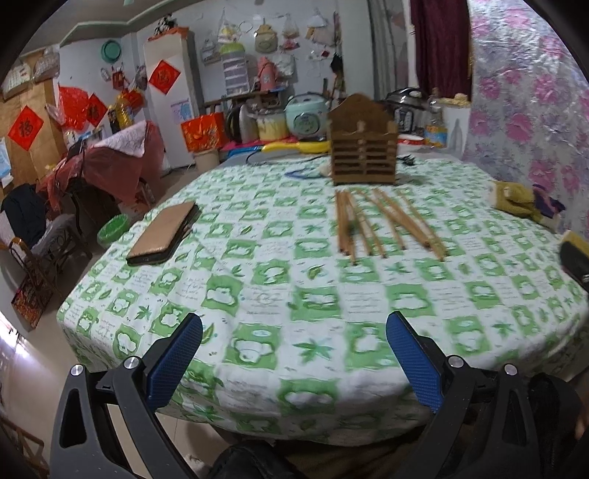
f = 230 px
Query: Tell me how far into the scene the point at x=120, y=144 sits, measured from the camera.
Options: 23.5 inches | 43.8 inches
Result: 43.8 inches
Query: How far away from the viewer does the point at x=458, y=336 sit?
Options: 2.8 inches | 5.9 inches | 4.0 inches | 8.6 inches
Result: 5.9 inches
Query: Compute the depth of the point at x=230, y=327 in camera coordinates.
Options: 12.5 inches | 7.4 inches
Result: 7.4 inches
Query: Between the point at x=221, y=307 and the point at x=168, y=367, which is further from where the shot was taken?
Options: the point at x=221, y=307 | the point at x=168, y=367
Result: the point at x=221, y=307
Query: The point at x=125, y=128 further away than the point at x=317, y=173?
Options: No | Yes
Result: Yes
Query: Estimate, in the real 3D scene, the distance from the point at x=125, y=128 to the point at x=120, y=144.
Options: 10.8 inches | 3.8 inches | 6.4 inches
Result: 10.8 inches
